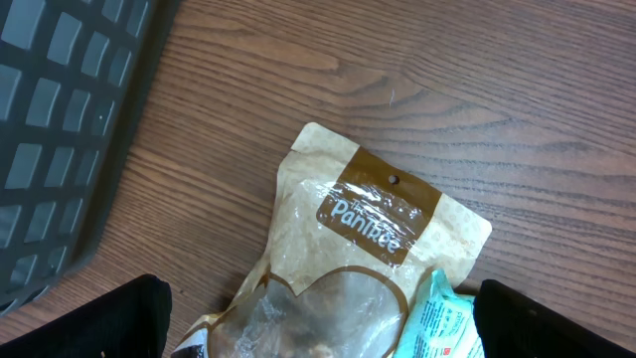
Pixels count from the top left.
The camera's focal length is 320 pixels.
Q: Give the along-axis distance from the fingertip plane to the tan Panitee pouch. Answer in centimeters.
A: 11.4 cm
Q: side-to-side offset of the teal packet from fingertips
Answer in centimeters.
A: 7.8 cm right
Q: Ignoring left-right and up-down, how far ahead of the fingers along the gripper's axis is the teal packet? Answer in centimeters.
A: 7.0 cm
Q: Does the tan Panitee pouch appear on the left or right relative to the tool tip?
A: Right
